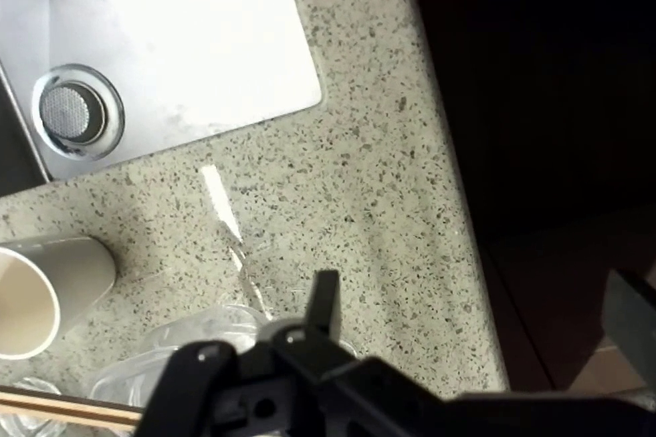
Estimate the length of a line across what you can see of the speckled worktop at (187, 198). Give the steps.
Physical size: about 40.7 cm
Opposite edges: (4, 198), (461, 198)
Size in the image = 461 - 4 = 457 px
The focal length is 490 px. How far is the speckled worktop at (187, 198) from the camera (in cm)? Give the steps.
Depth = focal length * physical size / size in the image = 490 * 40.7 / 457 = 43.6 cm
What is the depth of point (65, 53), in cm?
54.7
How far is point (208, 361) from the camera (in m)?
0.104
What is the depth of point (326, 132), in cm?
40.7
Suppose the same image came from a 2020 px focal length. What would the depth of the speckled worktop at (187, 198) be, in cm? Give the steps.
Depth = focal length * physical size / size in the image = 2020 * 40.7 / 457 = 179.9 cm
